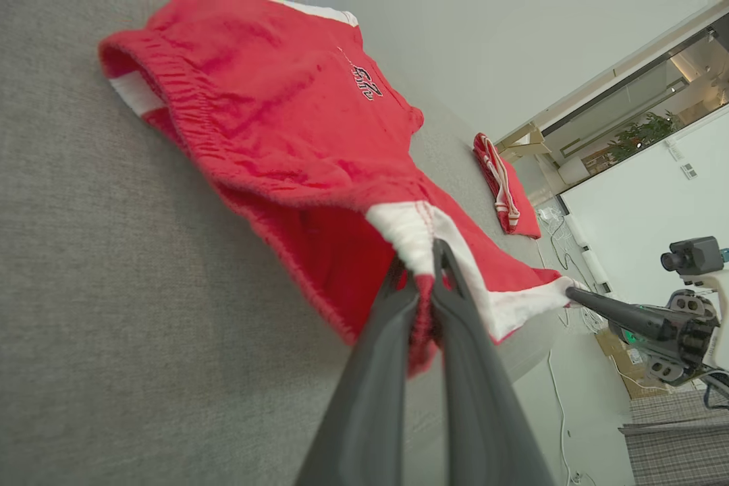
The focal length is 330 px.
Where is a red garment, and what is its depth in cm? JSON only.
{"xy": [516, 214], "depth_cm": 50.0}
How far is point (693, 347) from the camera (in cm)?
26.8
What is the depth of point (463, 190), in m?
0.442
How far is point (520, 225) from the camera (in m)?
0.567
